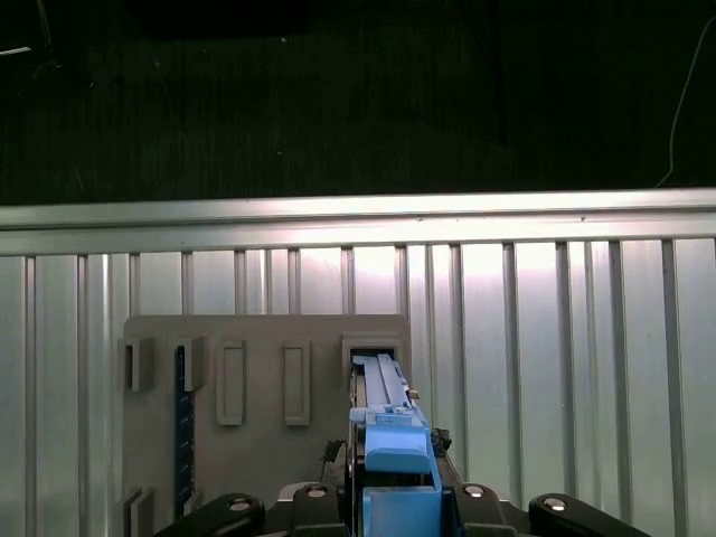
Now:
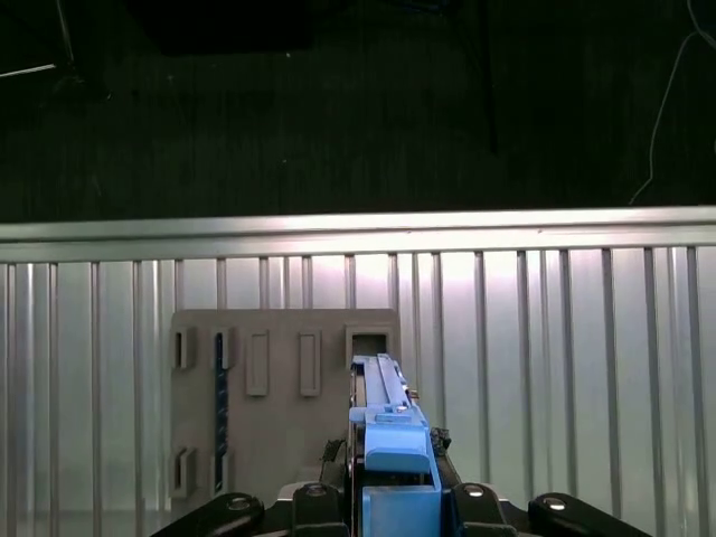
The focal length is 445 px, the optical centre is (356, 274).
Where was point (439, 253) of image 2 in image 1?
[459, 245]
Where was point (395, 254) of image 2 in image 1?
[404, 246]
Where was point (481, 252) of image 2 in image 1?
[511, 243]
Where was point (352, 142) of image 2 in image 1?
[352, 133]
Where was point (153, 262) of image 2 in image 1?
[103, 256]
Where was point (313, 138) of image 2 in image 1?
[310, 128]
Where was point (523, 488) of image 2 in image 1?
hidden
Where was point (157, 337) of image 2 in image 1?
[107, 350]
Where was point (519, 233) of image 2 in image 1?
[558, 220]
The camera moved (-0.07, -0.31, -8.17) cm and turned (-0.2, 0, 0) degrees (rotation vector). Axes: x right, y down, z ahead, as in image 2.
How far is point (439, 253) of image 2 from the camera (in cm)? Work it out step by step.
Match in image 1: (459, 245)
Lens distortion: small
With the camera's turn undone = (459, 245) rotated by (0.2, 0, 0) degrees = (459, 243)
Shift in x = 459 - 439 = 20 px
Pixels from centre = 459 - 356 = 103 px
Depth = (focal length × move right - pixels from centre × move ahead) / shift = (445 × (-0.07) - 103 × (-8.17)) / 20 = (-31.15 - (-841.51)) / 20 = 810.36 / 20 = 40.5 cm
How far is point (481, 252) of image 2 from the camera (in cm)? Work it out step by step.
Match in image 1: (511, 243)
Lens distortion: small
With the camera's turn undone = (511, 243) rotated by (0.2, 0, 0) degrees = (511, 241)
Shift in x = 511 - 481 = 30 px
Pixels from centre = 511 - 356 = 155 px
Depth = (focal length × move right - pixels from centre × move ahead) / shift = (445 × (-0.07) - 155 × (-8.17)) / 30 = (-31.15 - (-1266.35)) / 30 = 1235.2 / 30 = 41.2 cm
